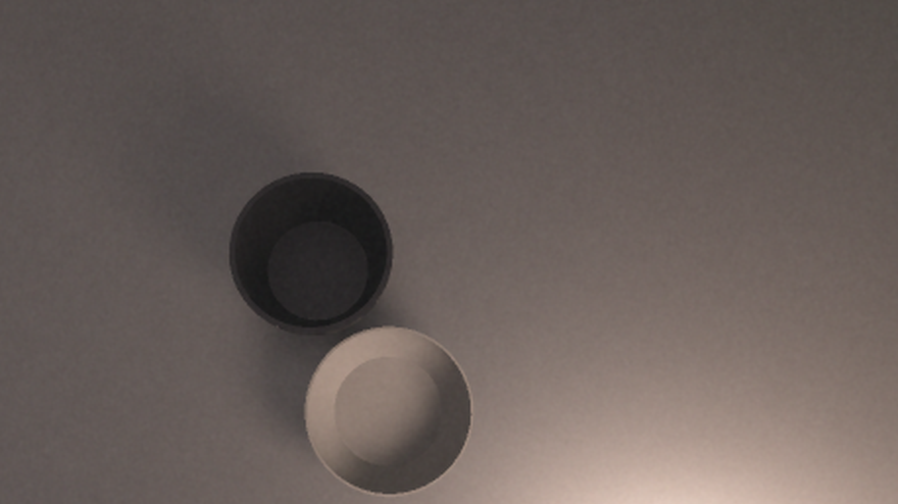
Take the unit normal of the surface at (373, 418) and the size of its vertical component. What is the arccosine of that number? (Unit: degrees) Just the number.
0
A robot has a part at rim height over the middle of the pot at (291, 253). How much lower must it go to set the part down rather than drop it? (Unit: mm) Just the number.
68
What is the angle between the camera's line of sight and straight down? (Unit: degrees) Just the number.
13
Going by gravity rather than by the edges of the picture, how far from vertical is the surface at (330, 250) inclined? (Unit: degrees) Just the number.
90
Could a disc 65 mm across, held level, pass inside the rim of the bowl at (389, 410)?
Yes
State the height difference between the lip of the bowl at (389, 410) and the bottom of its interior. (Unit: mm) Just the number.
32
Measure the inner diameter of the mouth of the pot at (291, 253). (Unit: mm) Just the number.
101
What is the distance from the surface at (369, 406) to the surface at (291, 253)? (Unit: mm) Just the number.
128
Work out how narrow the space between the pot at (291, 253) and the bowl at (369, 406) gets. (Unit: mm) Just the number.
6
